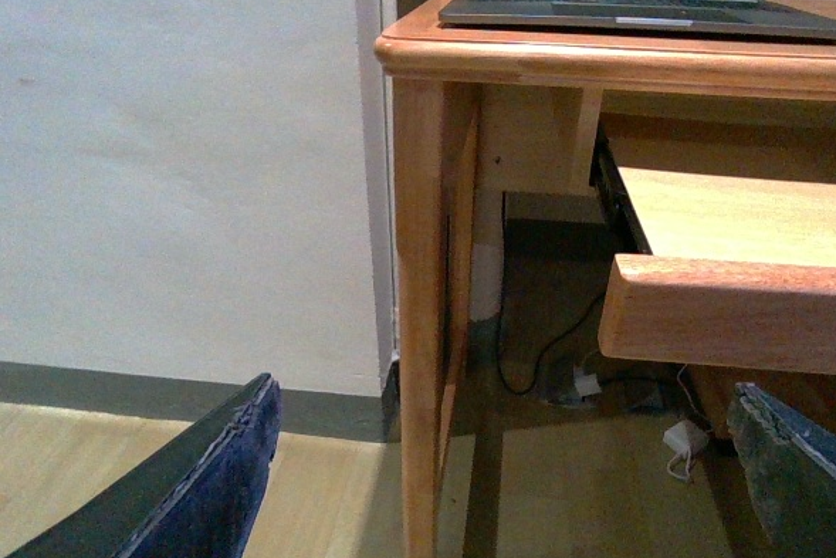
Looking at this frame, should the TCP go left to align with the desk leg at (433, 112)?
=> yes
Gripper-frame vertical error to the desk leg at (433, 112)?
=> down: 30 millimetres
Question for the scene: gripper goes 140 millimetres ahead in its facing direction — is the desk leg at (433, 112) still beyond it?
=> yes
